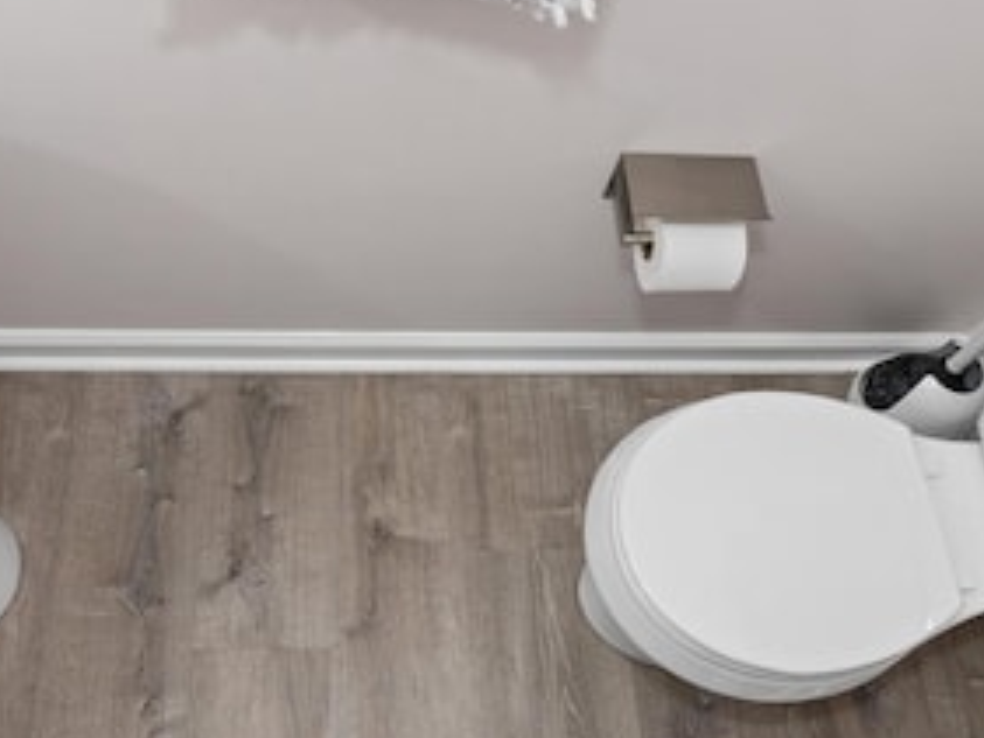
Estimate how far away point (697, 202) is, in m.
1.286
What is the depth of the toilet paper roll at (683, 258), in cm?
129.2
